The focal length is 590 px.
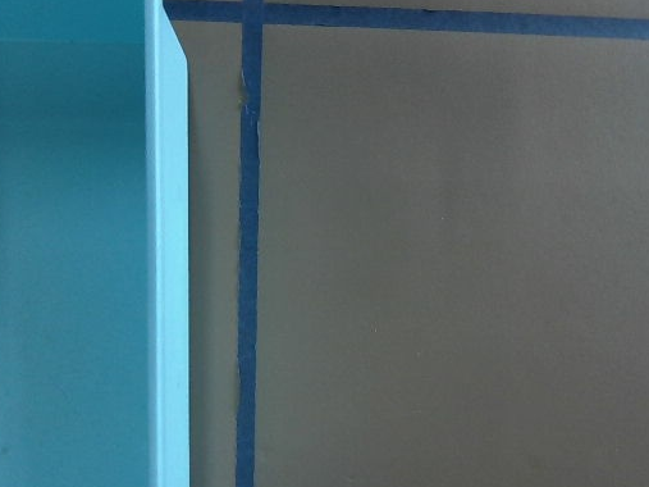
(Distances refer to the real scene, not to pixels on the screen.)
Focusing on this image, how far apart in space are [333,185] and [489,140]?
8.5cm

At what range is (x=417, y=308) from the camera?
0.317 meters

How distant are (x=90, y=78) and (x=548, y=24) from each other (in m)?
0.234

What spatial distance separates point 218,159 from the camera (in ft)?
0.995

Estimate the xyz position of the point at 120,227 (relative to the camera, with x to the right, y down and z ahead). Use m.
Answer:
(-0.104, -0.008, 0.303)

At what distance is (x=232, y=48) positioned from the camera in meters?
0.298

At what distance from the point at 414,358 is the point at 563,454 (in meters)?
0.102

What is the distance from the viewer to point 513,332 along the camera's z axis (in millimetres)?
320

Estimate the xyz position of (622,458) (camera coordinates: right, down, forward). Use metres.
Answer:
(0.167, 0.120, 0.331)

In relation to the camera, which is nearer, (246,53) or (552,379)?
(246,53)

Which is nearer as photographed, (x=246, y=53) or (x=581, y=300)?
(x=246, y=53)

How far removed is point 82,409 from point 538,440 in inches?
9.70

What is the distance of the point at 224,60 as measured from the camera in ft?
0.978

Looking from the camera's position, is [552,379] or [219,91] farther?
[552,379]

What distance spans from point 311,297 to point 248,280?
34 mm

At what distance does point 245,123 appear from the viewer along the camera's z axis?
0.991 feet

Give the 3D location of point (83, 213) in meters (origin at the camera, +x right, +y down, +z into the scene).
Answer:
(-0.122, -0.015, 0.301)

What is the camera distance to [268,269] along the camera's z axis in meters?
0.311

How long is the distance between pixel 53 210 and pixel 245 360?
0.408ft

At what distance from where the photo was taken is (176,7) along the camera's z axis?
29.4 centimetres

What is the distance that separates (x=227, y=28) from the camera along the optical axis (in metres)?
0.296
